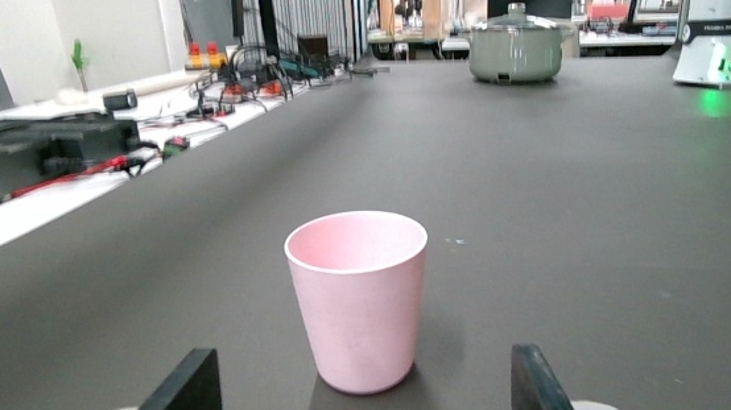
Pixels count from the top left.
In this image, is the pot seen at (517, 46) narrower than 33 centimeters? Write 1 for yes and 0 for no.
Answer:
1
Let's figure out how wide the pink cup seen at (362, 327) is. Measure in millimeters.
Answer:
64
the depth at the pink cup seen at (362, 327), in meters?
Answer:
0.256
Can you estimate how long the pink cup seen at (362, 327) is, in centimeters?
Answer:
10.2
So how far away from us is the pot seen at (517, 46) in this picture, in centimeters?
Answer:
127.8
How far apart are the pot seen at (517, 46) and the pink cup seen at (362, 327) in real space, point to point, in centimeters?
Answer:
115.1
